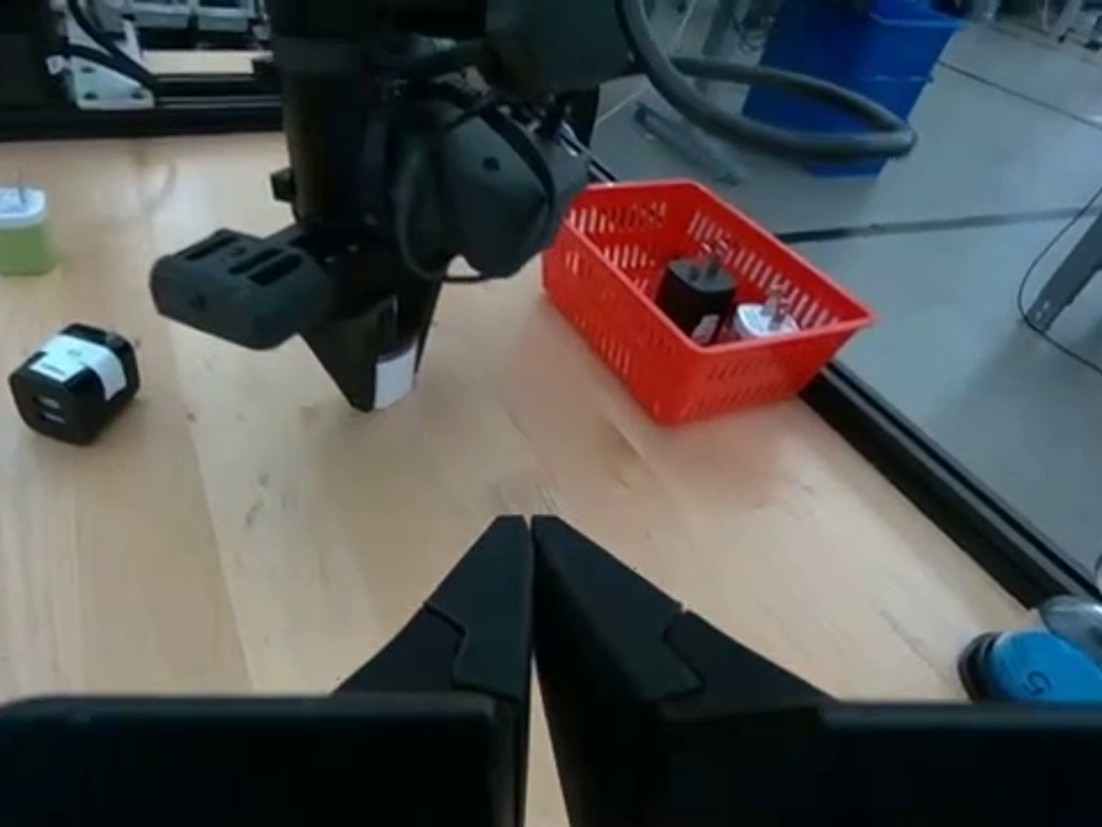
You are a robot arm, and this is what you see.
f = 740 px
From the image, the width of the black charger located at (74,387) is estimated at 5.0 cm.
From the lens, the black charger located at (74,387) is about 28.6 cm away.
